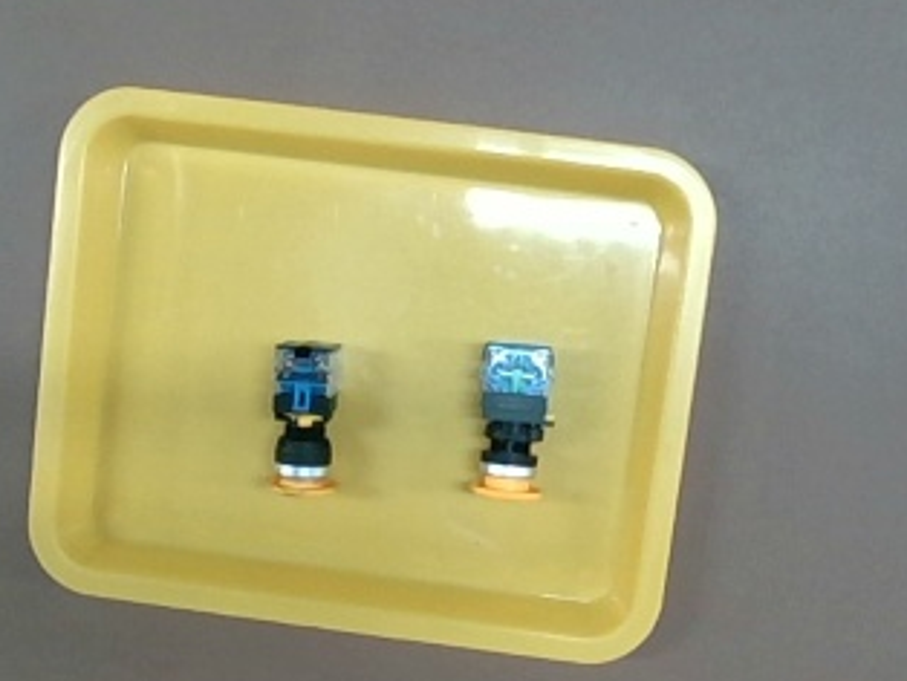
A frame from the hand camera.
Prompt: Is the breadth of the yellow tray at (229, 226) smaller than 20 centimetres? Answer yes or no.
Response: No

